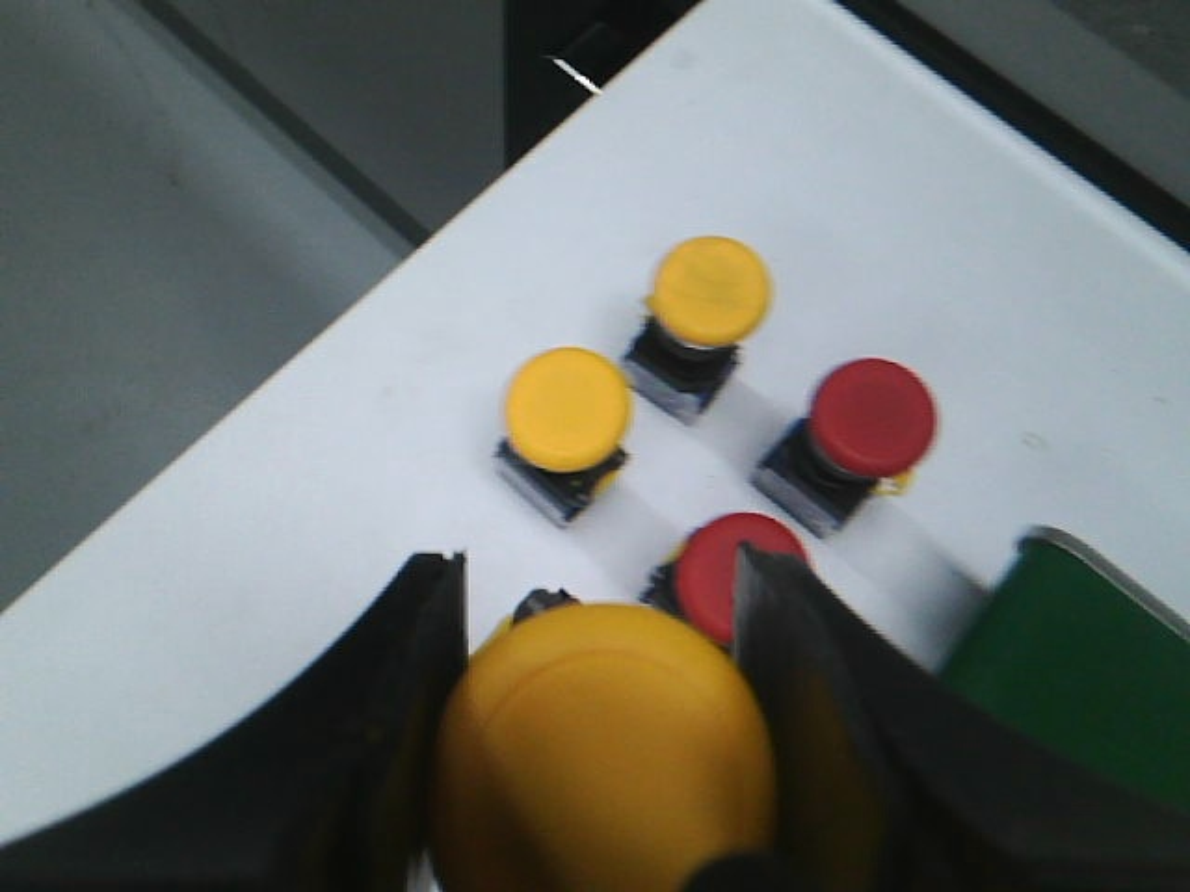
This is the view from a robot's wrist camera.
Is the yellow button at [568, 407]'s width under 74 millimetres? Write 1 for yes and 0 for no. 1
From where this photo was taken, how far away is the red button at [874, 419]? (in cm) 27.0 centimetres.
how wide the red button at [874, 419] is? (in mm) 37 millimetres.
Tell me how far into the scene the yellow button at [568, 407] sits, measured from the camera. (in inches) 10.4 inches.
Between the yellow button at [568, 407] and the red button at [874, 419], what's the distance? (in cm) 9.1 centimetres.
